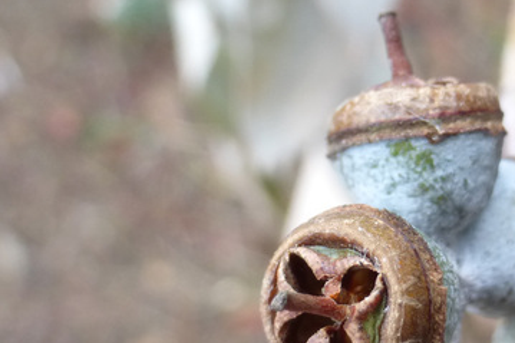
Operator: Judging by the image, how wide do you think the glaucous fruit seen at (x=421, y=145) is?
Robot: 1.2 cm
